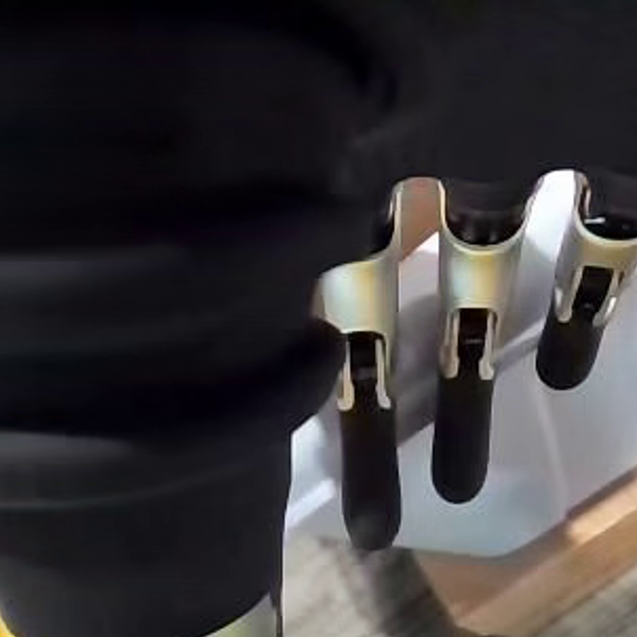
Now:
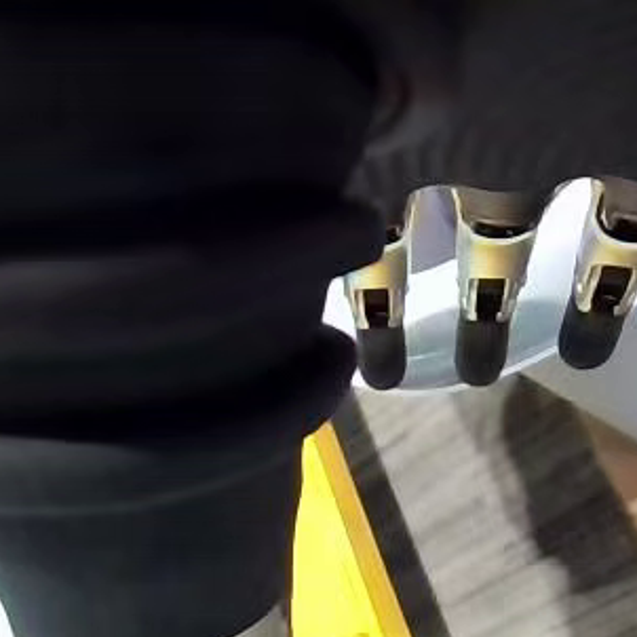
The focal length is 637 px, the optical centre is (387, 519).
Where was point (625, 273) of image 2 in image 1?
on the gripper
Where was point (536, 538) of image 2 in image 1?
[387, 629]
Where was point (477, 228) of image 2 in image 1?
on the gripper
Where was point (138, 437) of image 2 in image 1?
on the gripper
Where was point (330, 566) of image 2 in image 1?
out of view
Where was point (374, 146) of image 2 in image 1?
on the gripper
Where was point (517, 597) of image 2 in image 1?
out of view
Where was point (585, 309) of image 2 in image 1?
on the gripper
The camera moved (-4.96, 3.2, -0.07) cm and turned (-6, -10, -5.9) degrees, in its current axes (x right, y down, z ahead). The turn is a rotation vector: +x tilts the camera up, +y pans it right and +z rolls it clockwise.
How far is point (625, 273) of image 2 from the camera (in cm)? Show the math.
Same point in image 1: it moves with the camera, so can't triangulate
Depth ~ 11.9 cm
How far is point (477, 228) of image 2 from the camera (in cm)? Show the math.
Same point in image 1: it moves with the camera, so can't triangulate
Depth ~ 12.2 cm
